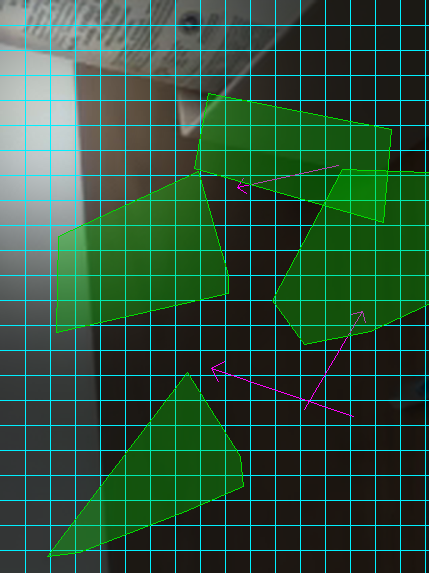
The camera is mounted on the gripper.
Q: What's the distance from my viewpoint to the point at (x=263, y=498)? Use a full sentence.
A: From where the picture was taken, the point at (x=263, y=498) is about 17.2 inches away.
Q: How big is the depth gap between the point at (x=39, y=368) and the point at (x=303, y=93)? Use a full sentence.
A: The depth offset of the point at (x=39, y=368) relative to the point at (x=303, y=93) is 11.3 inches.
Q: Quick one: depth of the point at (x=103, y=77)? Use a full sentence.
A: In this image, the depth of the point at (x=103, y=77) is roughly 25.8 inches.
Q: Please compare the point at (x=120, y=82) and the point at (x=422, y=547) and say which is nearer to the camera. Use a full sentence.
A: Of the two, the point at (x=120, y=82) and the point at (x=422, y=547), the one nearest the camera is the point at (x=422, y=547).
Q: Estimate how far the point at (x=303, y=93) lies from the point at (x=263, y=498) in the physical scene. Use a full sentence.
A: The point at (x=303, y=93) lies at a distance from the point at (x=263, y=498) of about 8.1 inches.
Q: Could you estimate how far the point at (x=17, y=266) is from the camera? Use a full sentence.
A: Relative to the camera, the point at (x=17, y=266) sits at a depth of 24.6 inches.
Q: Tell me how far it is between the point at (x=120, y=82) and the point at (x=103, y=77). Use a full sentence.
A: The Euclidean distance from the point at (x=120, y=82) to the point at (x=103, y=77) measures 1.3 inches.
